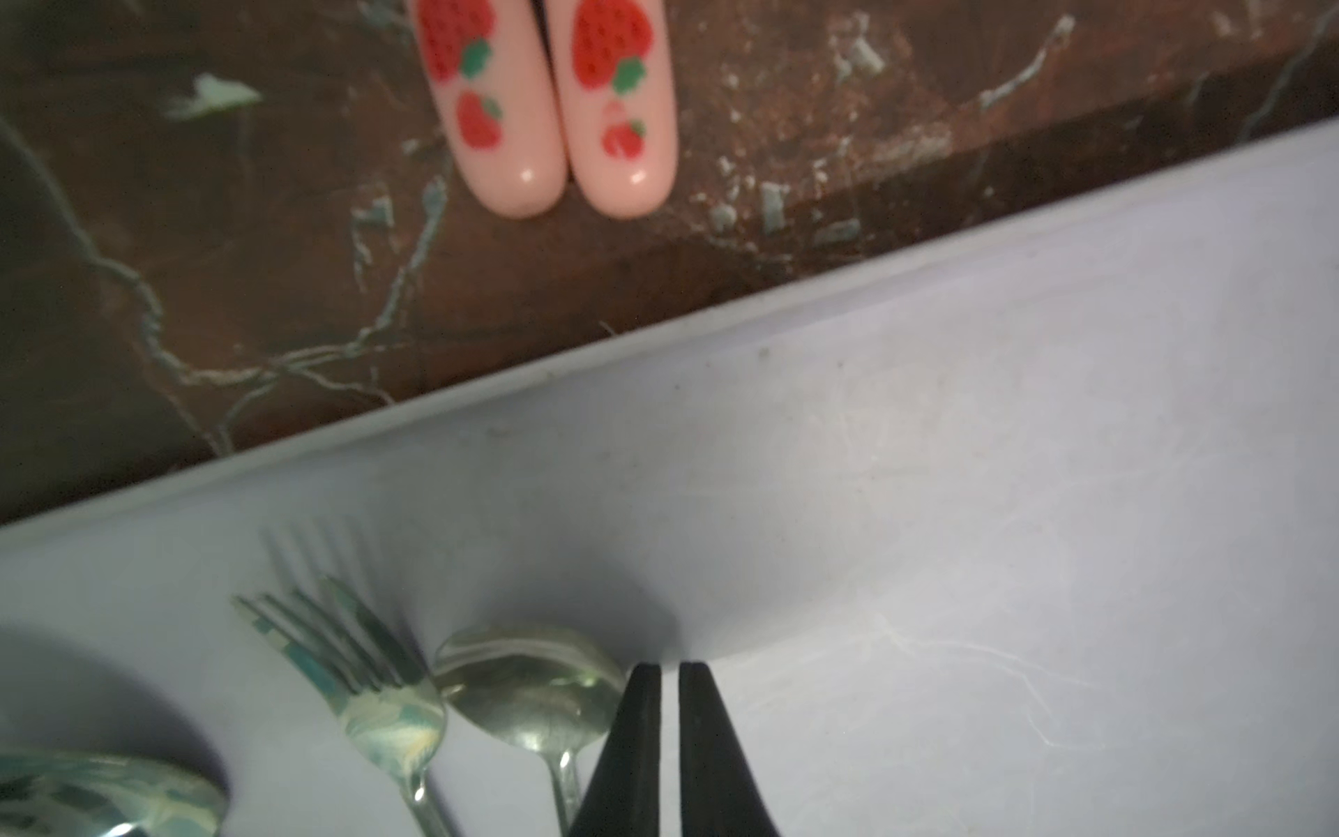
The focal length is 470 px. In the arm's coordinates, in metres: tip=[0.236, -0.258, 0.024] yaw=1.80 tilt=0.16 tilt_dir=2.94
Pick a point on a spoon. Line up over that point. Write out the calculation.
Spoon: at (528, 688)
Where the gripper would land: (666, 652)
Offset right in the picture ~ -0.027 m
Offset up in the picture ~ 0.001 m
Picture right, in the arm's axes = (cos(yaw), sin(yaw)) = (cos(1.80), sin(1.80)) = (-0.227, 0.974)
Picture up, in the arm's axes = (-sin(yaw), cos(yaw)) = (-0.974, -0.227)
Move = offset right * picture right + offset up * picture up = -0.027 * (-0.227, 0.974) + 0.001 * (-0.974, -0.227) = (0.005, -0.027) m
Target = tip + move = (0.236, -0.258) + (0.005, -0.027) = (0.241, -0.285) m
Distance to move = sqrt(0.005**2 + (-0.027)**2) = 0.027 m
Lined up already (within 0.02 m)? 0.027 >= 0.02, so no
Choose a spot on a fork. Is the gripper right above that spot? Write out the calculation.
Fork: at (346, 653)
Where the gripper would land: (666, 652)
Offset right in the picture ~ -0.066 m
Offset up in the picture ~ 0.004 m
Picture right, in the arm's axes = (cos(yaw), sin(yaw)) = (cos(1.80), sin(1.80)) = (-0.227, 0.974)
Picture up, in the arm's axes = (-sin(yaw), cos(yaw)) = (-0.974, -0.227)
Move = offset right * picture right + offset up * picture up = -0.066 * (-0.227, 0.974) + 0.004 * (-0.974, -0.227) = (0.011, -0.065) m
Target = tip + move = (0.236, -0.258) + (0.011, -0.065) = (0.247, -0.323) m
Distance to move = sqrt(0.011**2 + (-0.065)**2) = 0.066 m
Lined up (within 0.02 m)? 0.066 >= 0.02, so no
